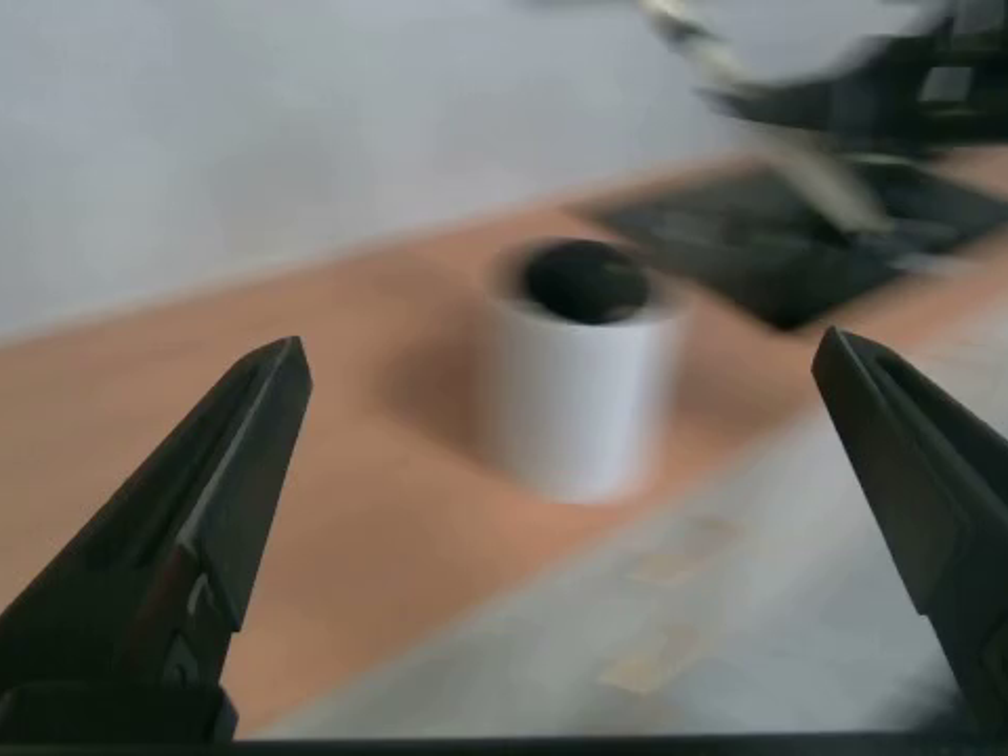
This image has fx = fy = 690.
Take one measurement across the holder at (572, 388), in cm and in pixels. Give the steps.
True size ≈ 22.5 cm
Opposite edges: (545, 493), (611, 244)
Apparent size = √((611 − 545)² + (493 − 244)²) = 258 px
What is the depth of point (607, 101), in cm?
113.8
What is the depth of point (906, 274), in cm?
101.9
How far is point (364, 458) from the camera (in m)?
0.644
